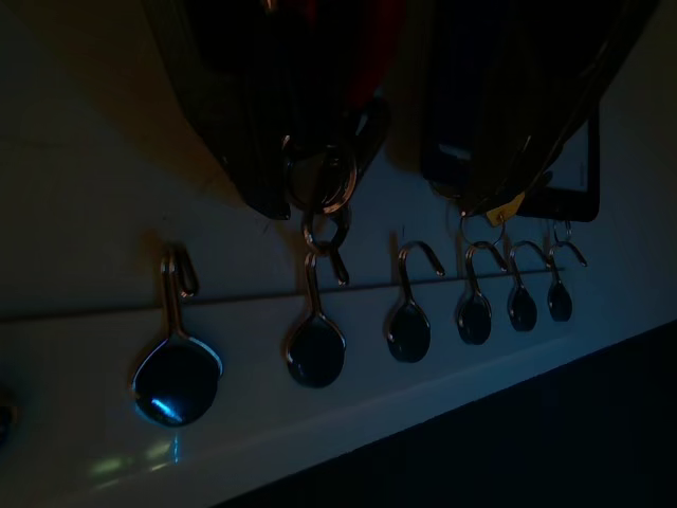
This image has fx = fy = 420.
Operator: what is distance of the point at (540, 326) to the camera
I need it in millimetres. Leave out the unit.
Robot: 209
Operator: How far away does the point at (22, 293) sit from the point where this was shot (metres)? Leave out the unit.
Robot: 0.088
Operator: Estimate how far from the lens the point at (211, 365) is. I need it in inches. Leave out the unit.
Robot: 4.2
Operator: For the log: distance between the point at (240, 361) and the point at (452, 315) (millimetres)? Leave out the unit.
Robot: 92
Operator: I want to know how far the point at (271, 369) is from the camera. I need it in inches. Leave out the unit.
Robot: 4.8
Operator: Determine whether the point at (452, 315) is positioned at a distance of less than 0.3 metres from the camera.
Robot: Yes.
